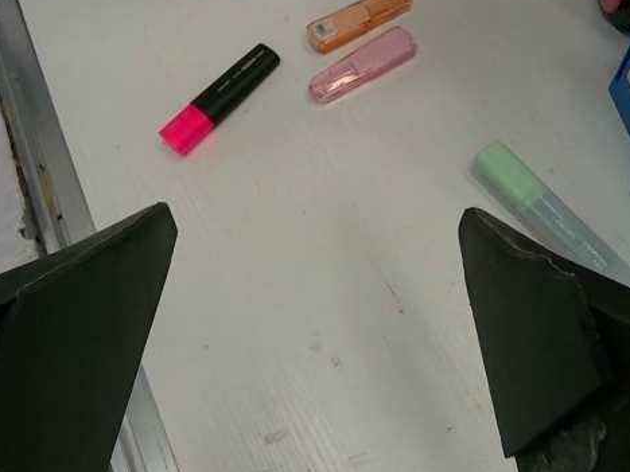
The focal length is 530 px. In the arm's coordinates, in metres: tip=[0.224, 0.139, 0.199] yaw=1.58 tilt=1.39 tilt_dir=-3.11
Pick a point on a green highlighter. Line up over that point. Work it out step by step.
Green highlighter: at (548, 217)
Where the gripper would land: (372, 337)
Error right in the image ~ 0.108 m
Error up in the image ~ 0.062 m
Image right, in the arm's axes = (cos(yaw), sin(yaw)) = (cos(1.58), sin(1.58)) = (-0.009, 1.000)
Image up, in the arm's axes = (-sin(yaw), cos(yaw)) = (-1.000, -0.009)
Move = error right * image right + error up * image up = 0.108 * (-0.009, 1.000) + 0.062 * (-1.000, -0.009) = (-0.063, 0.107) m
Goal = tip + move = (0.224, 0.139) + (-0.063, 0.107) = (0.161, 0.246) m
Distance to move = sqrt((-0.063)**2 + 0.107**2) = 0.124 m
Already lined up (within 0.02 m)? 0.124 >= 0.02, so no
